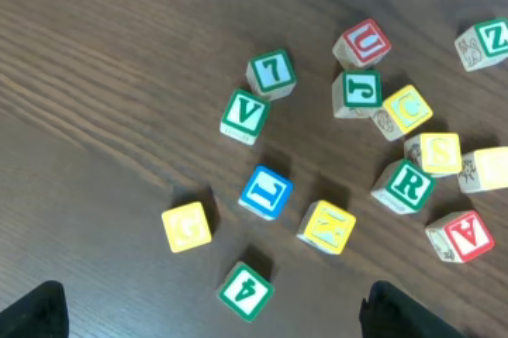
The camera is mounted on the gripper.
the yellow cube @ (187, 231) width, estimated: 3.0cm
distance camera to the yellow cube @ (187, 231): 33.1cm
